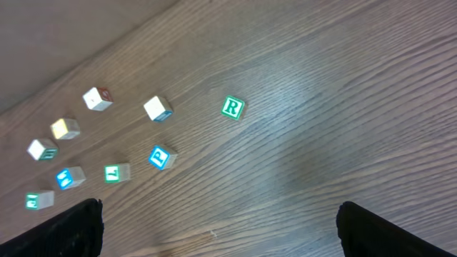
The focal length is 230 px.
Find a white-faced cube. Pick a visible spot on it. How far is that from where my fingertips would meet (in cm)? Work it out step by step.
Where the fingertips would meet: at (225, 212), depth ≈ 9.5 cm
White-faced cube: at (43, 149), depth ≈ 43.3 cm
Forward = object depth - fingertip depth = 43.3 - 9.5 = 33.8 cm
Right of the fingertips ≈ -34.4 cm
Down from the fingertips ≈ 0.7 cm
Straight-line distance = √(forward² + right² + down²) = √(33.8² + (-34.4)² + 0.7²) = 48.2 cm
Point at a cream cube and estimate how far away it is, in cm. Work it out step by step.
Position in the image: (97, 98)
Opposite edges: (86, 104), (108, 93)
Size in pixels = √((108 - 86)² + (104 - 93)²) = 25 px
Real size ≈ 4.2 cm
Depth = focal length × real size / size in pixels = 230 × 4.2 / 25 = 38.6 cm
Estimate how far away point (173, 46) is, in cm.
40.4
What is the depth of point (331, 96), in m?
0.337
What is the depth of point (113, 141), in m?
0.430
